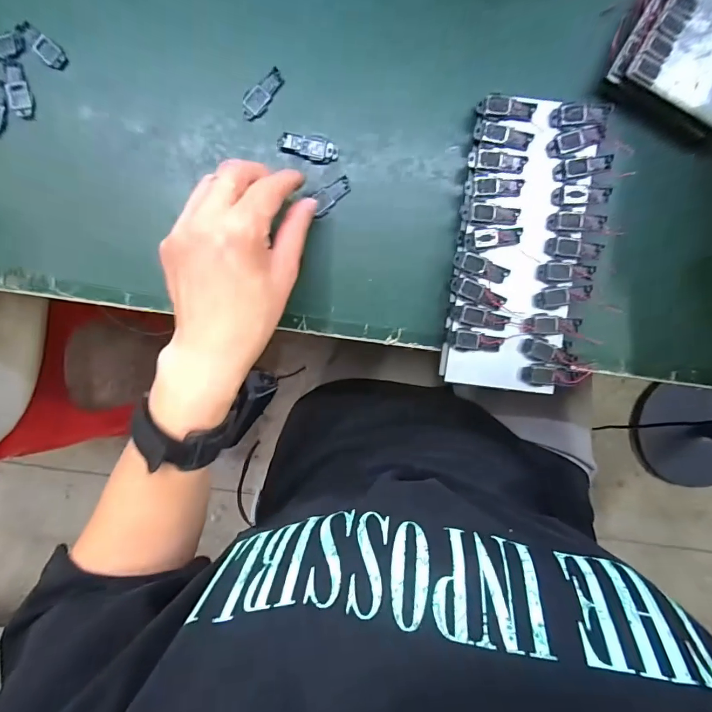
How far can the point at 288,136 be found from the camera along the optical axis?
1.001ft

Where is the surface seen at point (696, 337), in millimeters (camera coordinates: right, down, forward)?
(274, -15, 338)

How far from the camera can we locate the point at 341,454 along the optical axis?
1.400ft

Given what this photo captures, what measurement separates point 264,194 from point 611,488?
117.0 centimetres

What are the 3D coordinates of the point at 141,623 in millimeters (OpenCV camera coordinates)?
(-113, 141, 221)

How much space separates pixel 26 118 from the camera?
310 mm

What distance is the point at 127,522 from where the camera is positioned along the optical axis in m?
0.291

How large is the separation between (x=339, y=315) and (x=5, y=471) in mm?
1308

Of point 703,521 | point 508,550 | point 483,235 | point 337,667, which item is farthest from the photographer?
point 703,521

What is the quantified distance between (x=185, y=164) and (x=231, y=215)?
0.123 metres

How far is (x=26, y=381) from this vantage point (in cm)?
59.2

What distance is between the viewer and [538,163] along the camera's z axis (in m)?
0.292

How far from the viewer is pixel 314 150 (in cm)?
30.7

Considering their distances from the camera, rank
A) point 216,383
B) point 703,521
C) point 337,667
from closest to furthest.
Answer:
point 337,667 → point 216,383 → point 703,521

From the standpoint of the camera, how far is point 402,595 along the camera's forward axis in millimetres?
205

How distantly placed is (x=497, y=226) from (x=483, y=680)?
10.30 inches

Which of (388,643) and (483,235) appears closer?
(388,643)

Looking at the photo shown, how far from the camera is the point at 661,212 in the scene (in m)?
0.344

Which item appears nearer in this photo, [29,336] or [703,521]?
[29,336]

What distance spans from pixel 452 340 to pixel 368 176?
13.7 cm

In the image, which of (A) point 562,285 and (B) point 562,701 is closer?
(B) point 562,701

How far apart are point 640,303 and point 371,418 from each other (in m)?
0.271

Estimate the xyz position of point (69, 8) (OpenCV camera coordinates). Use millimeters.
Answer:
(-211, -255, 309)
